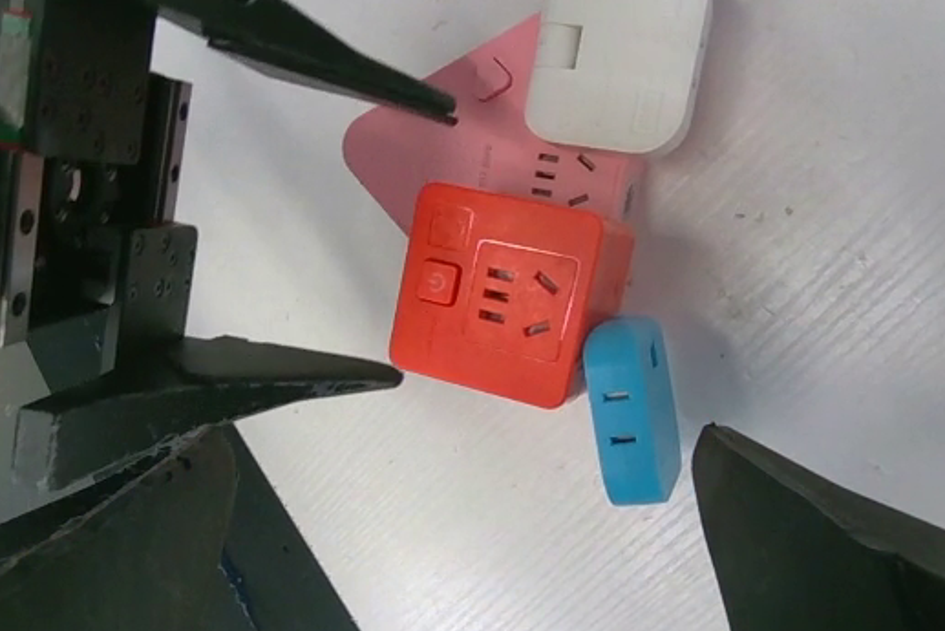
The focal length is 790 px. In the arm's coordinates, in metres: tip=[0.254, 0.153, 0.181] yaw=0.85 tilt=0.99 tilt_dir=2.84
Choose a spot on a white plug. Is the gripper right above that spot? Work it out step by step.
White plug: pixel (629, 0)
Spot straight below the gripper: (636, 407)
Error right in the image ≈ -0.012 m
Error up in the image ≈ 0.129 m
Image right, in the arm's axes = (cos(yaw), sin(yaw)) = (cos(0.85), sin(0.85)) = (0.660, 0.751)
Image up, in the arm's axes = (-sin(yaw), cos(yaw)) = (-0.751, 0.660)
Move = error right × image right + error up × image up = -0.012 × (0.660, 0.751) + 0.129 × (-0.751, 0.660) = (-0.105, 0.076) m
Goal = tip + move = (0.254, 0.153) + (-0.105, 0.076) = (0.149, 0.229) m
Length of the move = √((-0.105)² + 0.076²) = 0.130 m
Lined up (within 0.02 m)? 0.130 ≥ 0.02, so no
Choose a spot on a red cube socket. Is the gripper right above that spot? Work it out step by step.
Red cube socket: pixel (518, 262)
Spot straight below the gripper: (636, 407)
Error right in the image ≈ -0.031 m
Error up in the image ≈ 0.042 m
Image right, in the arm's axes = (cos(yaw), sin(yaw)) = (cos(0.85), sin(0.85)) = (0.660, 0.751)
Image up, in the arm's axes = (-sin(yaw), cos(yaw)) = (-0.751, 0.660)
Move = error right × image right + error up × image up = -0.031 × (0.660, 0.751) + 0.042 × (-0.751, 0.660) = (-0.052, 0.004) m
Goal = tip + move = (0.254, 0.153) + (-0.052, 0.004) = (0.202, 0.157) m
Length of the move = √((-0.052)² + 0.004²) = 0.052 m
Lined up (within 0.02 m)? 0.052 ≥ 0.02, so no
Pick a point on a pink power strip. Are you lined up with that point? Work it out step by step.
Pink power strip: pixel (404, 152)
Spot straight below the gripper: (636, 407)
Error right in the image ≈ -0.105 m
Error up in the image ≈ 0.093 m
Image right, in the arm's axes = (cos(yaw), sin(yaw)) = (cos(0.85), sin(0.85)) = (0.660, 0.751)
Image up, in the arm's axes = (-sin(yaw), cos(yaw)) = (-0.751, 0.660)
Move = error right × image right + error up × image up = -0.105 × (0.660, 0.751) + 0.093 × (-0.751, 0.660) = (-0.139, -0.017) m
Goal = tip + move = (0.254, 0.153) + (-0.139, -0.017) = (0.115, 0.136) m
Length of the move = √((-0.139)² + (-0.017)²) = 0.140 m
Lined up (within 0.02 m)? 0.140 ≥ 0.02, so no
